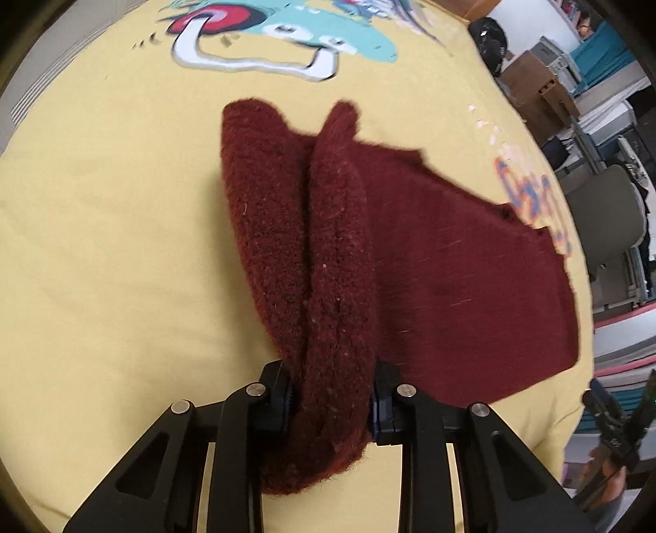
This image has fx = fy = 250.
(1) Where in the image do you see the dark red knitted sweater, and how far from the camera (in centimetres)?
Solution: (451, 279), 19.3 centimeters
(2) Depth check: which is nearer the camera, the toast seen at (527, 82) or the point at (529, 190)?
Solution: I'd need a view that shows the toast, and this one doesn't.
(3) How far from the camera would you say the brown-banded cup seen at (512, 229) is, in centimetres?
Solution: I'd need a view that shows the brown-banded cup, and this one doesn't.
